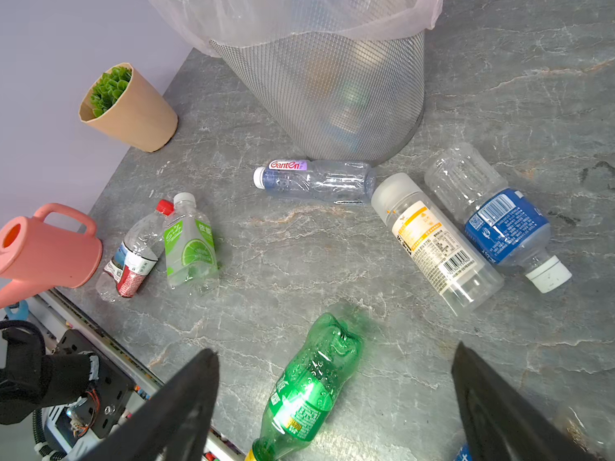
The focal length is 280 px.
If a vertical line through the gripper splits the frame and I delete the piece lacking the blue label near (507, 220), is it the right or left piece that gets deleted?
(1) right
(2) left
Answer: 2
Mirror the photo across its vertical centre line. From the blue label near (507, 220), which way is the green bottle near (307, 388) now, left or right?
(1) right
(2) left
Answer: 1
